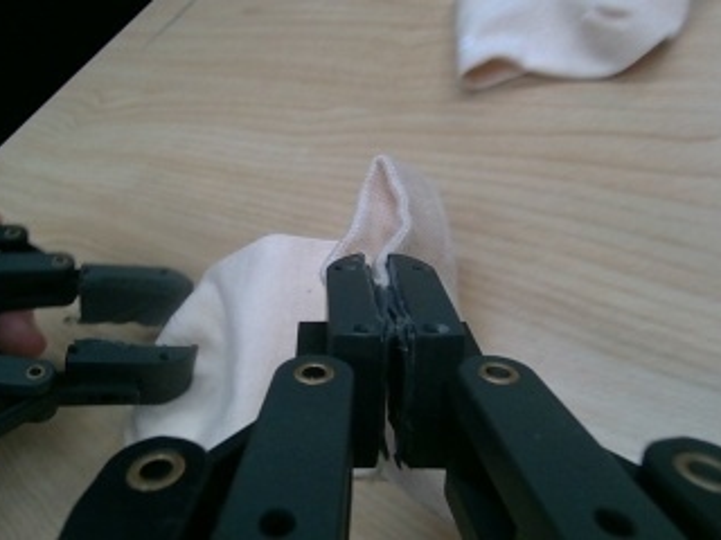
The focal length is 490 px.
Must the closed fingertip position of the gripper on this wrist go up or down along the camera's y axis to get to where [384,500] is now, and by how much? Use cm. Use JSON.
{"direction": "down", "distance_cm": 5.5}

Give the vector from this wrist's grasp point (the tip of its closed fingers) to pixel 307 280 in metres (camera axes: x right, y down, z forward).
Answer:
(-0.022, -0.003, 0.061)

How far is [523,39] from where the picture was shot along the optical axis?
203 mm

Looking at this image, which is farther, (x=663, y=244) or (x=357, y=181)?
(x=357, y=181)

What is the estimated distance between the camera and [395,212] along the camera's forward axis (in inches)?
5.67

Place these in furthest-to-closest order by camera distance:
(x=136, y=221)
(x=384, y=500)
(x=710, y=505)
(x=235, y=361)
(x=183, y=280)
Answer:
1. (x=136, y=221)
2. (x=183, y=280)
3. (x=235, y=361)
4. (x=384, y=500)
5. (x=710, y=505)

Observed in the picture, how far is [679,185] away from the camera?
15.3 cm

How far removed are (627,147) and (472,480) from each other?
0.141m

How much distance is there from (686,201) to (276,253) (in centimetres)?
13.1

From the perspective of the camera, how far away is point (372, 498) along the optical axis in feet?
0.433

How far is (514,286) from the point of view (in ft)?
0.503

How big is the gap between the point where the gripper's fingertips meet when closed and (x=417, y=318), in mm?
32

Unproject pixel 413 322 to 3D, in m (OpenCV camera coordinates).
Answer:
(0.008, 0.009, 0.080)

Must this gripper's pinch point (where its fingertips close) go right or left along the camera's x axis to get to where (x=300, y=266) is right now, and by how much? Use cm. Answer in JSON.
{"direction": "left", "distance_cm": 2.5}

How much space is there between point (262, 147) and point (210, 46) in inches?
5.96

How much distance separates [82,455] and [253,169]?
5.63 inches

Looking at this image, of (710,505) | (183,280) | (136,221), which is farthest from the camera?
(136,221)

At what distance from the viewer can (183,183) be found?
25.5cm

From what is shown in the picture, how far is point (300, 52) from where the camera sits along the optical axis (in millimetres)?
289

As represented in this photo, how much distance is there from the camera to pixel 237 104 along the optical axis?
28.2 centimetres

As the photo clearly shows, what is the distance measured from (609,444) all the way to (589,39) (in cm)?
15.0

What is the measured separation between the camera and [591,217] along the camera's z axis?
0.518 ft

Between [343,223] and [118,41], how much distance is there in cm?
36.7

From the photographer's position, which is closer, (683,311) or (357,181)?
(683,311)

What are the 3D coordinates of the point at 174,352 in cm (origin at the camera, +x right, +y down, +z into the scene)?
(-6.1, 2.7, 15.9)

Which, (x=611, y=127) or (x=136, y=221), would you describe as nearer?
(x=611, y=127)

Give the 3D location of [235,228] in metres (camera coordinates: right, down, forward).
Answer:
(-0.056, -0.019, 0.218)
